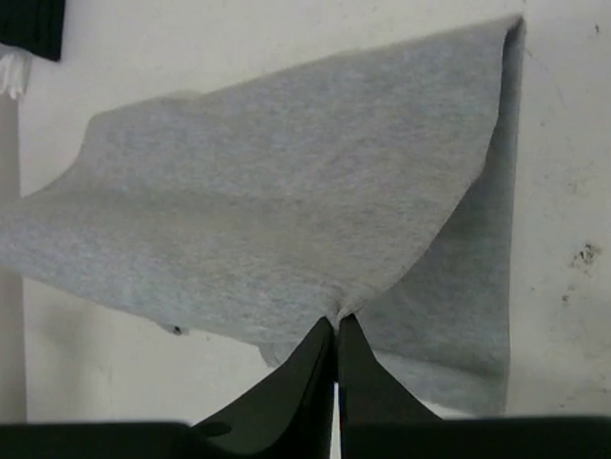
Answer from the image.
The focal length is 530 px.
**Report the point-to-point distance between the spot at pixel (594,312) and the spot at pixel (522,91). Answer in m.**
~0.09 meters

**Next, the distance between the spot at pixel (471,70) and the spot at pixel (59,379). Answer in m.**
Just about 0.58 meters.

**Would the spot at pixel (59,379) be farther from the viewpoint than the spot at pixel (594,312)? Reply YES or NO.**
YES.

**which one closer to camera, the spot at pixel (209,80) or the spot at pixel (522,91)?**
The nearer one is the spot at pixel (522,91).

**Is it the case that the spot at pixel (55,265) is closer to the camera than the spot at pixel (548,270)? Reply YES or NO.**
NO.

**At what distance from the camera does the spot at pixel (471,70) appear in m?**
Around 0.22 meters.

